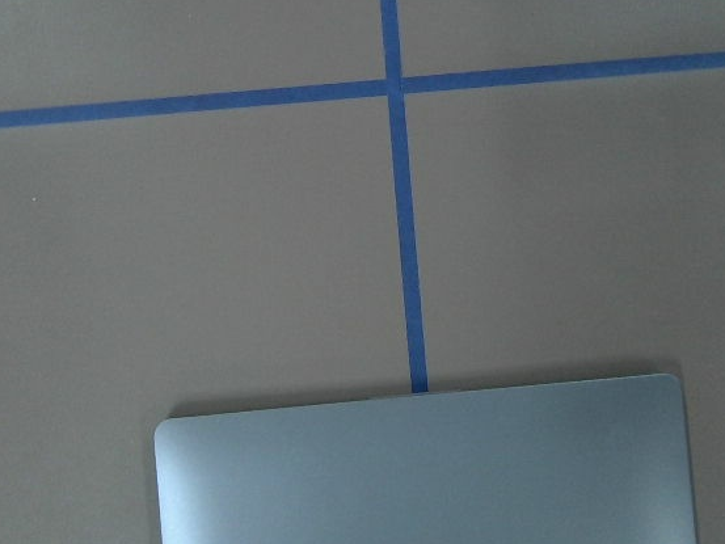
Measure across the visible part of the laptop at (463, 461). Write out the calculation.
Real size ≈ 29.8 cm
Edges: (156, 461), (688, 461)
Size in pixels = 688 − 156 = 532 px
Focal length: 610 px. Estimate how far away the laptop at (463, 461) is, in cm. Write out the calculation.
Depth = focal length × real size ÷ size in pixels = 610 × 29.8 ÷ 532 = 34.2 cm
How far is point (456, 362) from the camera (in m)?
0.351
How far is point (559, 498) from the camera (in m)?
0.339
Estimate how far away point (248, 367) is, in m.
0.353
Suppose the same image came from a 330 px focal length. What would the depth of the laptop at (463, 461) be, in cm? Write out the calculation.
Depth = focal length × real size ÷ size in pixels = 330 × 29.8 ÷ 532 = 18.5 cm
